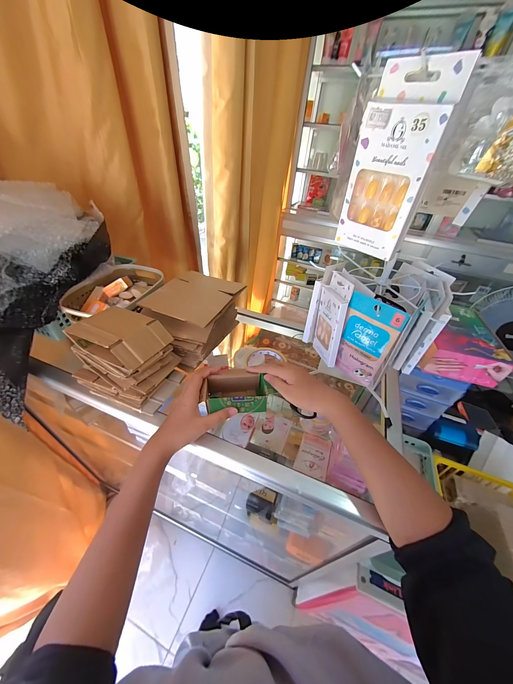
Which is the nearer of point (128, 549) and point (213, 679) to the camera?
point (213, 679)

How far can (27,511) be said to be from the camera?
2.447 ft

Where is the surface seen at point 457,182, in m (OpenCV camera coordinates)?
(0.252, -0.200, 0.302)

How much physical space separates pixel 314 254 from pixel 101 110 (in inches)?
57.20

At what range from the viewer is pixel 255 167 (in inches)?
46.50

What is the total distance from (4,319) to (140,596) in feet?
3.877

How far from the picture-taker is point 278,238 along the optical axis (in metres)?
1.691

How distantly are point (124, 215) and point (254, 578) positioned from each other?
1472 millimetres

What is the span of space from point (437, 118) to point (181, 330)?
0.449 meters

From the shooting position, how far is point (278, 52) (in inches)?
38.40

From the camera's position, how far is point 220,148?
0.940 meters

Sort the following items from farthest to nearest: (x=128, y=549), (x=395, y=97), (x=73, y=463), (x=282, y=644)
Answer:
(x=73, y=463), (x=128, y=549), (x=282, y=644), (x=395, y=97)

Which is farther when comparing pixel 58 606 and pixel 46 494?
pixel 46 494

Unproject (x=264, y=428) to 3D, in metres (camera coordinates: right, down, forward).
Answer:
(0.020, 0.223, 0.620)

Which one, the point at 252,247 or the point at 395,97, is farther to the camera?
the point at 252,247

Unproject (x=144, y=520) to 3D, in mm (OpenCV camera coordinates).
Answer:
(-150, 240, 324)

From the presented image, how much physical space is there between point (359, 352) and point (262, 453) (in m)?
0.295

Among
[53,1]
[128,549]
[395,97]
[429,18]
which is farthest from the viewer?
[429,18]

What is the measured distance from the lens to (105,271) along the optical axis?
58.4 cm

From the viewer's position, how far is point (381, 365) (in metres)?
0.360

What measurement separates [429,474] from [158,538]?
3.806 feet

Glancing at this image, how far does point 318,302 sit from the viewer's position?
0.417 meters

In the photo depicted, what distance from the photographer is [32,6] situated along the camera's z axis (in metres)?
0.437
